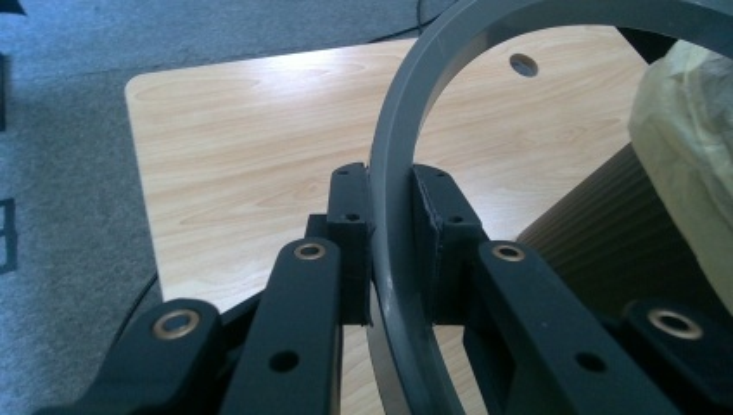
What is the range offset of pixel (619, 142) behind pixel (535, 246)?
16.8 centimetres

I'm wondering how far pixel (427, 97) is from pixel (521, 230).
36.8 centimetres

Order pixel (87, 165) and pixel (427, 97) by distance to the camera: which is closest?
pixel (427, 97)

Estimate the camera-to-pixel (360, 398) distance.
33.0 centimetres

